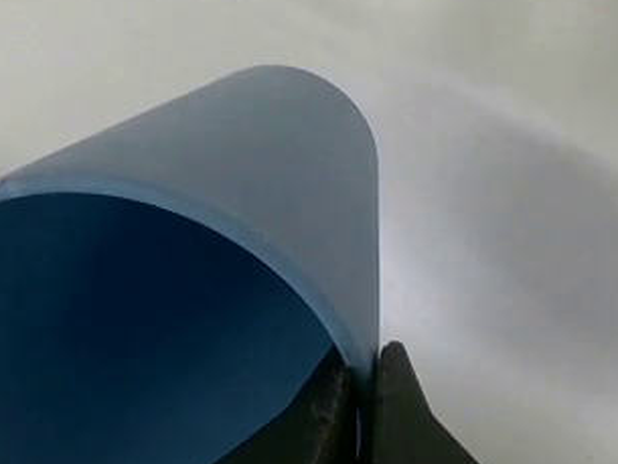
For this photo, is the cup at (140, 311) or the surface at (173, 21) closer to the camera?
cup at (140, 311)

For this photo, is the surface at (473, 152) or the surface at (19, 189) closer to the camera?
surface at (19, 189)

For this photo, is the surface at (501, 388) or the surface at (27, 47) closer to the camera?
surface at (501, 388)

